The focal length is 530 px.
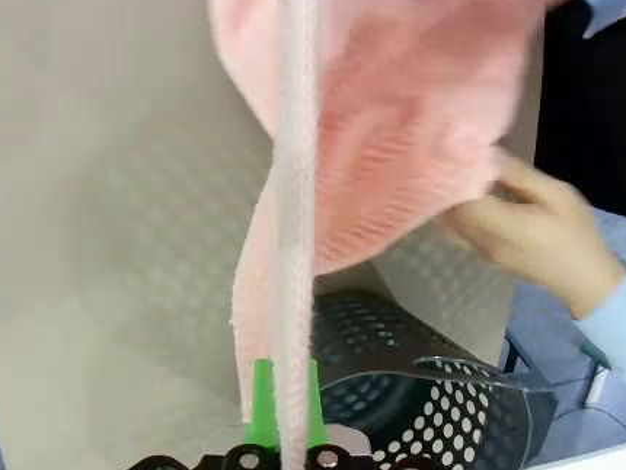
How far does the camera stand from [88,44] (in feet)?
1.390

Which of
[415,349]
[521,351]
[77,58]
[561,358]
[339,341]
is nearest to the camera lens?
[415,349]

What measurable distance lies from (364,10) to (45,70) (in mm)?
287

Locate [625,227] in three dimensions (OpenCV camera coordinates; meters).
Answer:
(0.293, -0.008, 0.436)

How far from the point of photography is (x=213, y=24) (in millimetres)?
442

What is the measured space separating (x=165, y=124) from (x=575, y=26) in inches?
16.86

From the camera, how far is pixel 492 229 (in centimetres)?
37.1

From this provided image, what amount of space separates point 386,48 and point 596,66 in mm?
223

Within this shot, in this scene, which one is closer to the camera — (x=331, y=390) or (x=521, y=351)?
(x=331, y=390)

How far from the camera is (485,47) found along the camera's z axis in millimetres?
441

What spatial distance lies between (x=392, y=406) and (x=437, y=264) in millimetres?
174

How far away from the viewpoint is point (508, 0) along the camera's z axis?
0.429 meters

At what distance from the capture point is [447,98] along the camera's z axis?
0.439 meters

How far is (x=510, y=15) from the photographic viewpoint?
435 mm

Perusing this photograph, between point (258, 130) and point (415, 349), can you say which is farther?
point (258, 130)

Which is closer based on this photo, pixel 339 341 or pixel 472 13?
pixel 339 341

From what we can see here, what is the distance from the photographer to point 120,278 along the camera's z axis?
1.587 ft

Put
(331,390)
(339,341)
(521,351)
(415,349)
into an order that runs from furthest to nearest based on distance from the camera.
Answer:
(521,351) → (331,390) → (339,341) → (415,349)

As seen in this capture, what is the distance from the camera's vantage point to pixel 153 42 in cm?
43.6

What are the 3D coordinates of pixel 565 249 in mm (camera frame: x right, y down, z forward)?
(184, 10, 355)

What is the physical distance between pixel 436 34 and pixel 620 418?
77.48 inches

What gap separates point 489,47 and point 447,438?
14.95 inches

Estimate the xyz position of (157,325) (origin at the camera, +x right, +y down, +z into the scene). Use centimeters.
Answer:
(-15.3, 9.0, 50.3)
